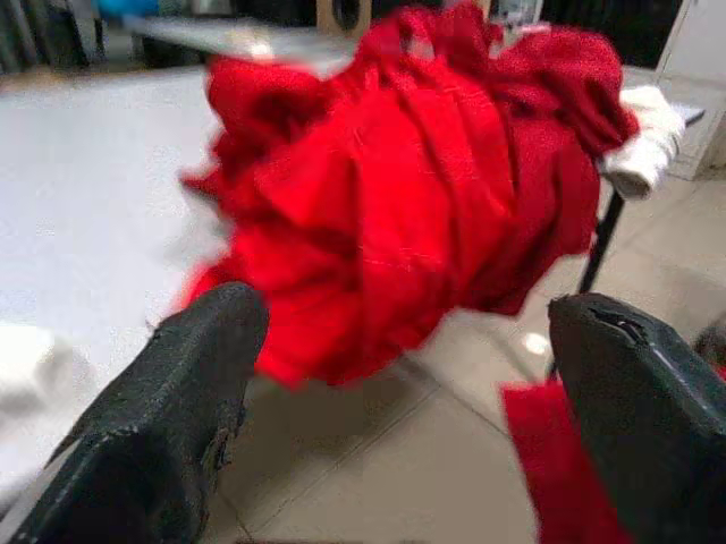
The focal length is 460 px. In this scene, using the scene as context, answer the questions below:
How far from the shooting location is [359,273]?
0.288 meters

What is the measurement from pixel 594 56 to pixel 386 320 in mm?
435

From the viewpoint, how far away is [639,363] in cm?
7.1

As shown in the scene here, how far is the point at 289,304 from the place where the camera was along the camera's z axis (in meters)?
0.281

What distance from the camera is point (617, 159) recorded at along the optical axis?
0.464 metres

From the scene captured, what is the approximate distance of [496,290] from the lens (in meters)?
0.470

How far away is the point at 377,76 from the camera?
428 mm

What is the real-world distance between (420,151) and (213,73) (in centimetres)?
16.7

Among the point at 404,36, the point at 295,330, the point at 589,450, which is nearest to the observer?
the point at 589,450

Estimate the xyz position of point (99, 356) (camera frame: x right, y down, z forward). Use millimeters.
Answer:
(-145, 46, 246)

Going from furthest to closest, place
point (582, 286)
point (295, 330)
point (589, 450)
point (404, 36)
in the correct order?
1. point (582, 286)
2. point (404, 36)
3. point (295, 330)
4. point (589, 450)

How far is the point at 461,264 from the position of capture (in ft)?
1.106

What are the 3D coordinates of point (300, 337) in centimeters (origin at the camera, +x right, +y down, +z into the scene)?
(-4.0, 3.8, 27.0)

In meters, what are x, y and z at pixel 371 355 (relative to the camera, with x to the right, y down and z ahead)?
(0.002, 0.057, 0.315)

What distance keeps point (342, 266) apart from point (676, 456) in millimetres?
237

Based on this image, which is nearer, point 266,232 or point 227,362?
point 227,362

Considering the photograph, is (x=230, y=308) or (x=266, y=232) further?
(x=266, y=232)

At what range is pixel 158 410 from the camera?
2.31 inches

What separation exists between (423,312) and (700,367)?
0.270 metres

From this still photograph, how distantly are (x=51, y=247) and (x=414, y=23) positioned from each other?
0.430 m

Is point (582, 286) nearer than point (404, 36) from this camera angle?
No

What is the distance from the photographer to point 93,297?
28.9 centimetres

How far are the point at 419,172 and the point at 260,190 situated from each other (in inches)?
4.50
